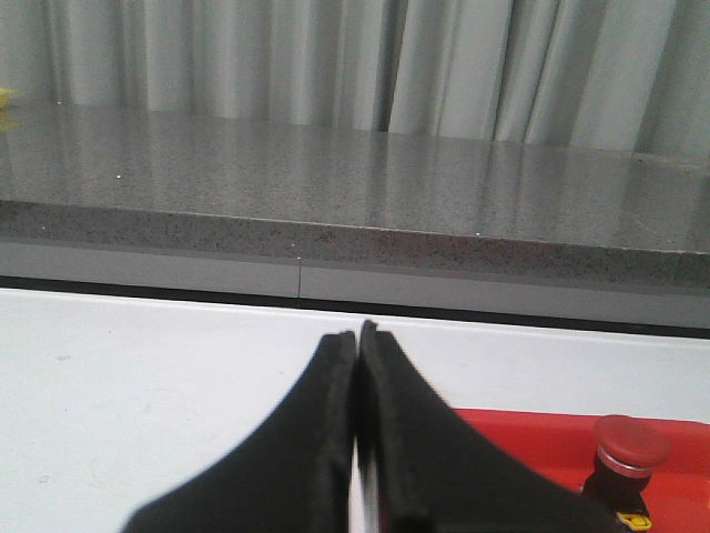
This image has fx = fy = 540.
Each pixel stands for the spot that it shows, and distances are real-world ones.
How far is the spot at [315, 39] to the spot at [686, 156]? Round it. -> 84 centimetres
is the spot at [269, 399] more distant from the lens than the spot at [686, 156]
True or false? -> false
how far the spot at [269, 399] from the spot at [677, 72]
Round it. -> 115 centimetres
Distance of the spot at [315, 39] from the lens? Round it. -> 106 centimetres
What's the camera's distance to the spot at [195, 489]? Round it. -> 6 centimetres
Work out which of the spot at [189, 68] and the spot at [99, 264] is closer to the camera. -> the spot at [99, 264]
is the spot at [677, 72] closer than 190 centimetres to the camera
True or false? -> true
